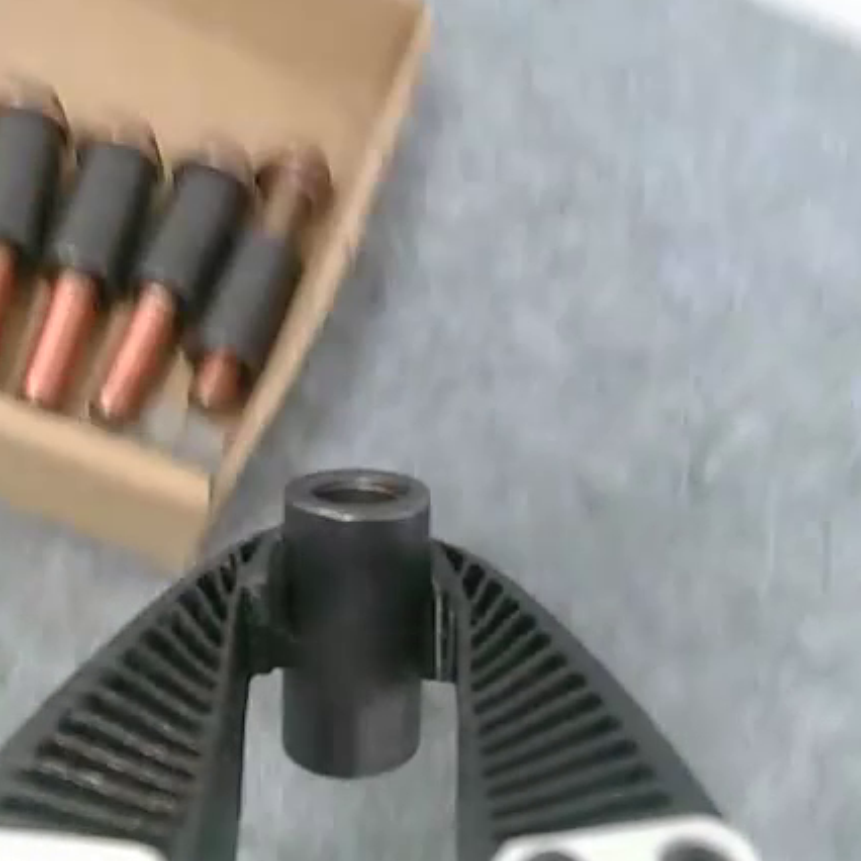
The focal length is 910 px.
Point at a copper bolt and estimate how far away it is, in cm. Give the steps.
Location: (136, 368)
Edges: (117, 348), (163, 369)
Apparent size = √((163 − 117)² + (369 − 348)²) = 51 px
Real size ≈ 1.1 cm
Distance = focal length × real size / apparent size = 910 × 1.1 / 51 = 19.6 cm
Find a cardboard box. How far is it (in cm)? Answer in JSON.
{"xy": [261, 33], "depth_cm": 26.7}
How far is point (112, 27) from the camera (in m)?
0.26
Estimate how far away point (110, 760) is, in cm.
8.2
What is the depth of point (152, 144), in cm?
22.9
